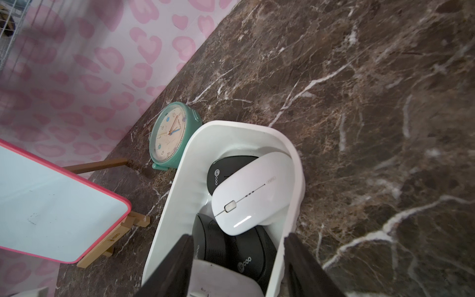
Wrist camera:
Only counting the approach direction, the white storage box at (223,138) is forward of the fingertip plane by 6 inches.
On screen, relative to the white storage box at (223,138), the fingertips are lower.
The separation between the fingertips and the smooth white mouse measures 3 inches.
